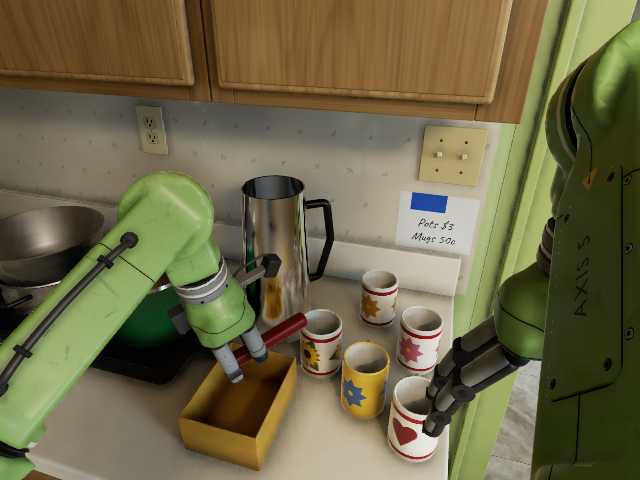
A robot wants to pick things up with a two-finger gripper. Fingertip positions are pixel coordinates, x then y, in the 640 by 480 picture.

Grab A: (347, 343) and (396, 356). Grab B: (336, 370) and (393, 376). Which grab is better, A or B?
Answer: B

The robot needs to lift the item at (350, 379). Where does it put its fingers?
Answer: [[336, 368], [393, 375]]

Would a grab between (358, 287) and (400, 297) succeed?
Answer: Yes

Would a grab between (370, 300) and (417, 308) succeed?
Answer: No

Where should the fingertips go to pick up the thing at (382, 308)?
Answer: [[356, 289], [401, 294]]

